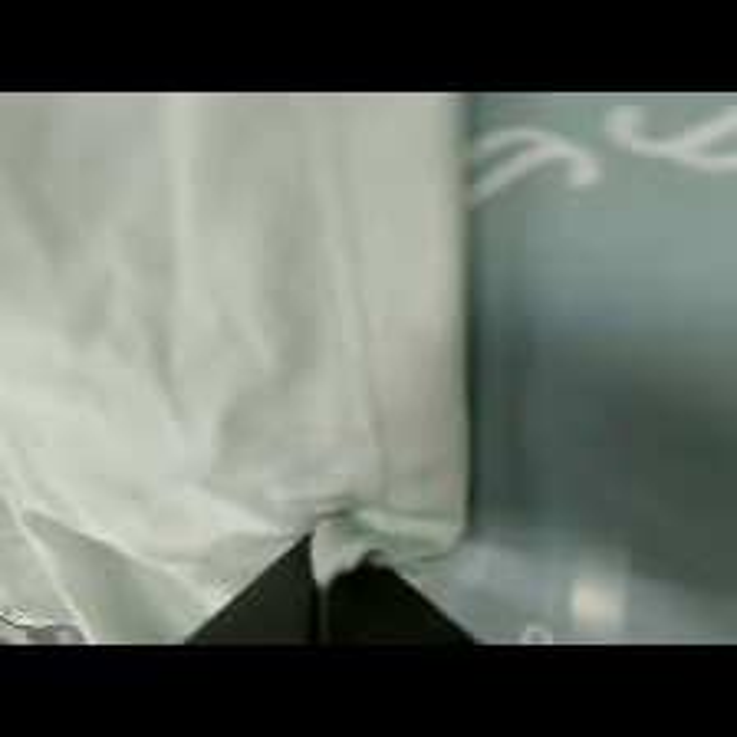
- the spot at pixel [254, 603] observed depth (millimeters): 146
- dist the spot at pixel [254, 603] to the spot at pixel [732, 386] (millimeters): 90
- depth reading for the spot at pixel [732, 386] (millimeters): 107
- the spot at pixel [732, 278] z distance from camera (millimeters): 98
